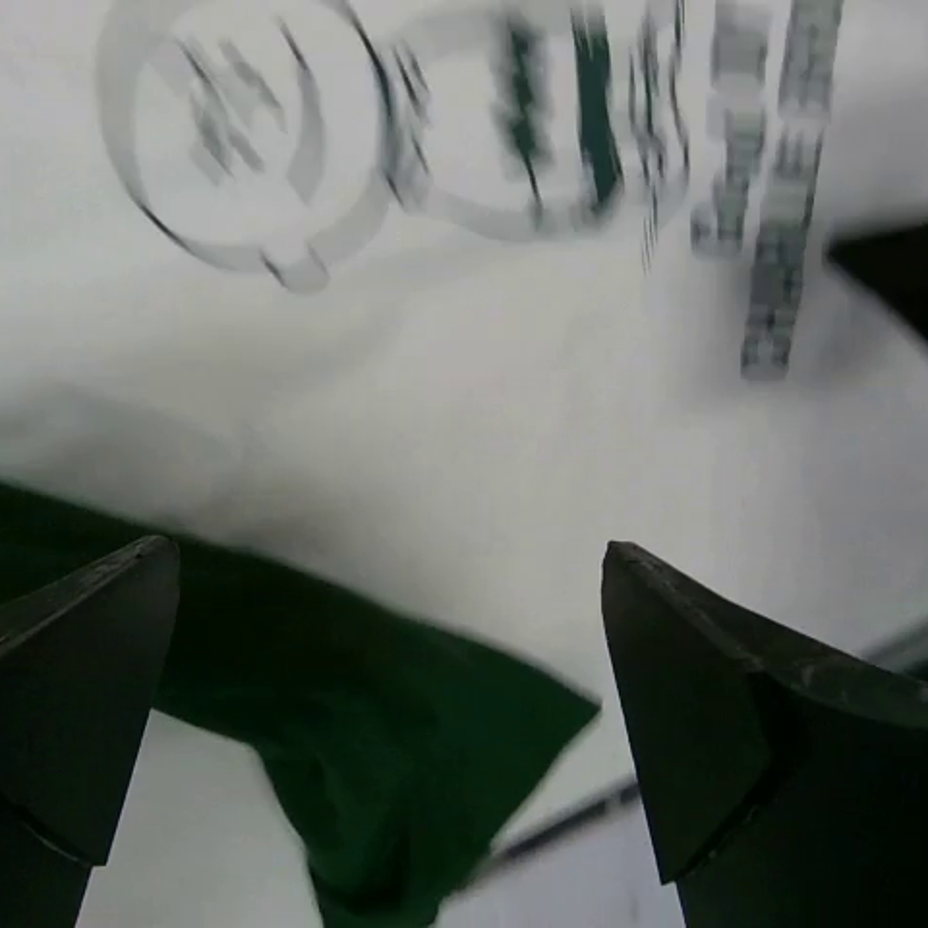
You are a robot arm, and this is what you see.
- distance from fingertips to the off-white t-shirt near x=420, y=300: 15.2 cm
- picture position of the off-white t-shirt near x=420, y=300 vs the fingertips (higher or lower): higher
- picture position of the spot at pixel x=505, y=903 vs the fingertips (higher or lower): lower
